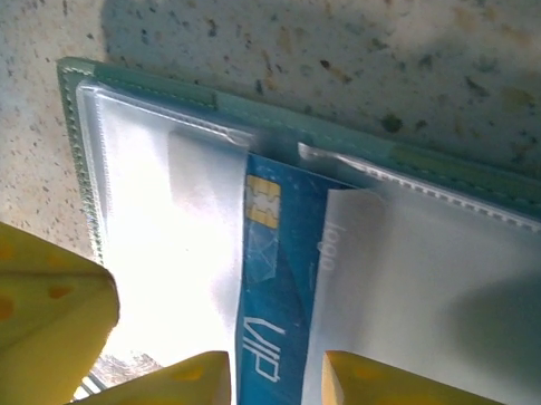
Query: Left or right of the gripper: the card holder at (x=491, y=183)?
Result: right
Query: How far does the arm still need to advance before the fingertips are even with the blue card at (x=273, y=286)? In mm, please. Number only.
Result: 17
